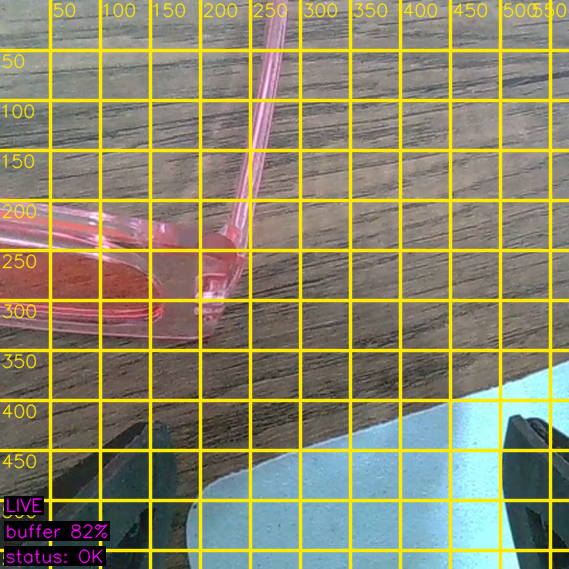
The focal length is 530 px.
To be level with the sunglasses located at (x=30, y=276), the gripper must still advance 1.7 cm.
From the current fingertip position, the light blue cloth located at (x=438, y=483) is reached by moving 2.1 cm right, 1.9 cm down and 0.9 cm forward.
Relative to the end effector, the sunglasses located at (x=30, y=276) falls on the left.
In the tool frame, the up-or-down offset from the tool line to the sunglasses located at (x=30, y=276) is 2.7 cm up.
